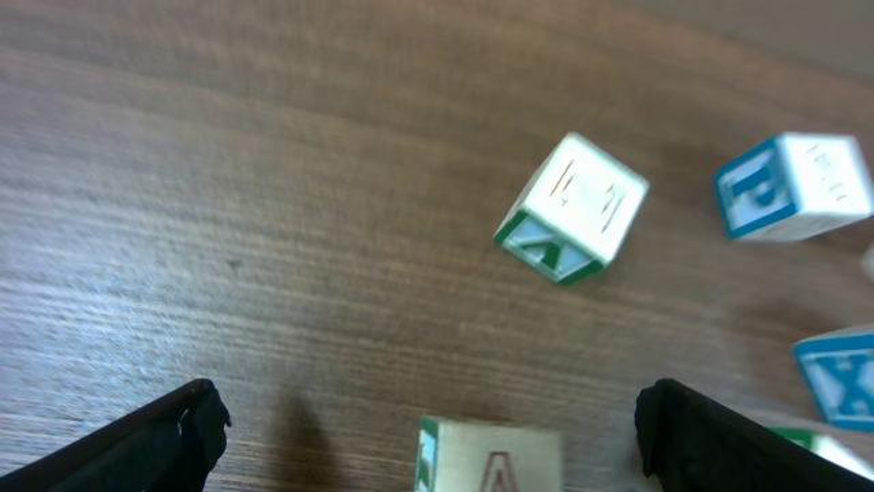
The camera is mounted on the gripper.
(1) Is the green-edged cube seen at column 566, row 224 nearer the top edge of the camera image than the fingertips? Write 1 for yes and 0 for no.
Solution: 1
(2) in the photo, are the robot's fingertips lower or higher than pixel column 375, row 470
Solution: higher
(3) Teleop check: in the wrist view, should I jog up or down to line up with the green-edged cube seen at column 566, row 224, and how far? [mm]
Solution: up 22 millimetres
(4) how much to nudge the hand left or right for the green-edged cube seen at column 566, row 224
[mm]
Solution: right 38 millimetres
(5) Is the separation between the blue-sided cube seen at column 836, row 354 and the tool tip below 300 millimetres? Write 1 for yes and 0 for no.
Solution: 1
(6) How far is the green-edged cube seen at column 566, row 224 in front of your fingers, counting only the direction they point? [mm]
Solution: 47 millimetres
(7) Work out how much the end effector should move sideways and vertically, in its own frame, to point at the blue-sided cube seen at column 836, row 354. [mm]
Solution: right 134 millimetres and down 25 millimetres
